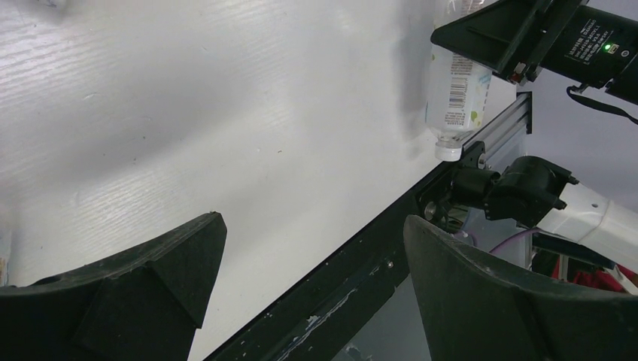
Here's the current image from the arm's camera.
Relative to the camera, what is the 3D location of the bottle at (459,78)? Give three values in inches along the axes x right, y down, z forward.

[5.6, -4.3, 13.3]

